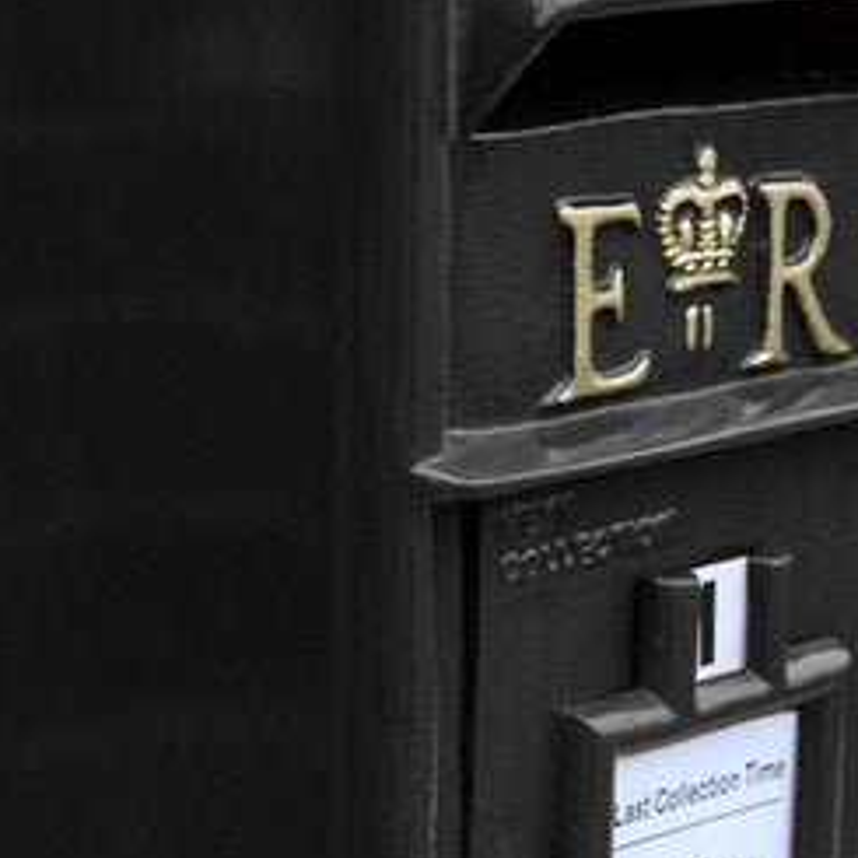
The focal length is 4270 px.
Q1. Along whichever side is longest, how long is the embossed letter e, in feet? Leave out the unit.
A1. 0.2

